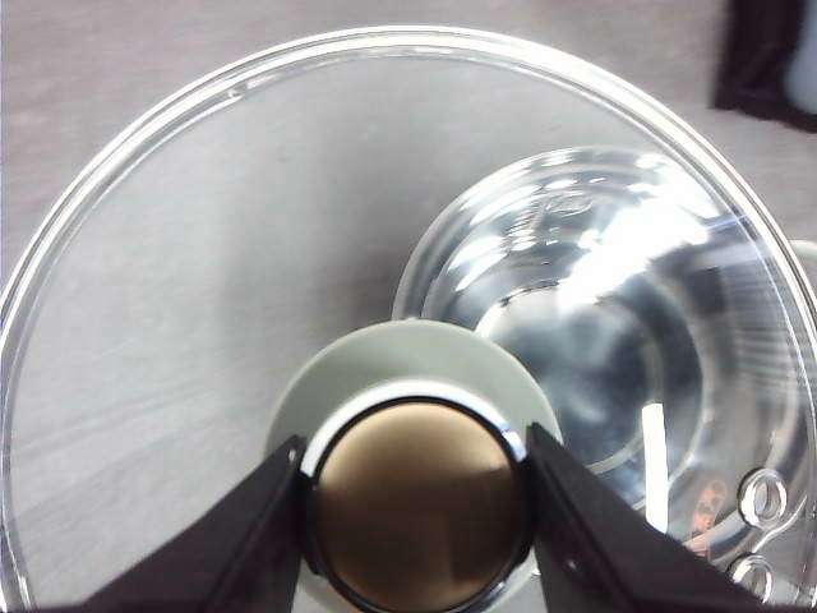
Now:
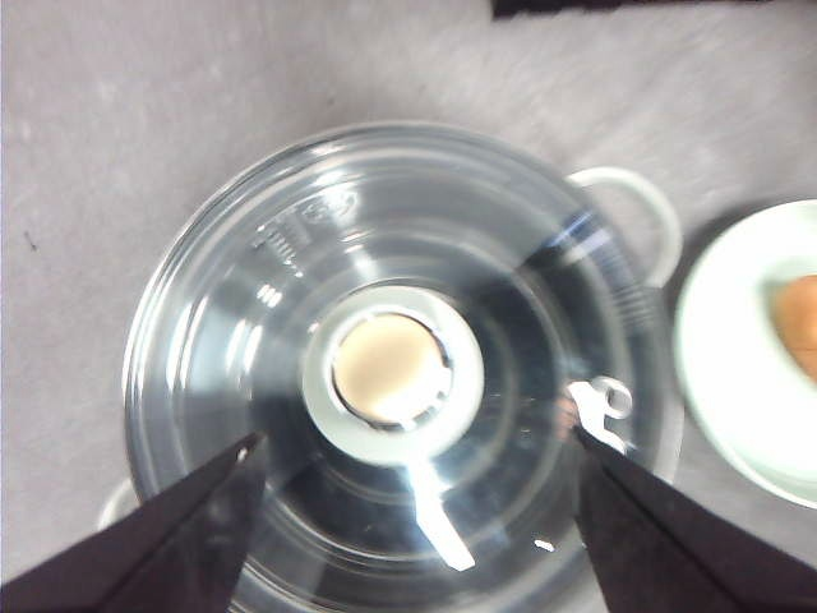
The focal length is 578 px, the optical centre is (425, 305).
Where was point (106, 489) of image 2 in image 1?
[283, 373]
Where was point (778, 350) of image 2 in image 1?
out of view
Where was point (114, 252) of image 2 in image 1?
[348, 187]
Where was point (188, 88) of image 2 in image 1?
[446, 80]
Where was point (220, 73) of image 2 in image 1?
[476, 76]
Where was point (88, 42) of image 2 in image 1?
[377, 18]
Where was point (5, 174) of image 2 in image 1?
[279, 96]
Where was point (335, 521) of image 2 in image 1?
hidden
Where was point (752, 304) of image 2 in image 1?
out of view
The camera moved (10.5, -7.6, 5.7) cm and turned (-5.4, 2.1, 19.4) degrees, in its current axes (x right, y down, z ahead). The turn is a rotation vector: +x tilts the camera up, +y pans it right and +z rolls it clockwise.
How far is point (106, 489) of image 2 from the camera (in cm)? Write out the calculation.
In image 1: (283, 373)
Lens distortion: small
Without the rotation = (283, 373) rotated by (5.4, -2.1, -19.4) degrees = (284, 366)
Parallax in x = 284 - 106 = 178 px
Pixels from centre = 284 - 425 = -141 px
Depth = (focal length * move right - pixels from centre * move ahead) / parallax = (578 * 10.5 - (-141) * 5.7) / 178 = (6069 - (-803.7)) / 178 = 6872.7 / 178 = 38.6 cm
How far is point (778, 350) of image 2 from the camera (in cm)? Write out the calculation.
In image 1: out of view, so can't triangulate
Estimated depth ~ 40.0 cm
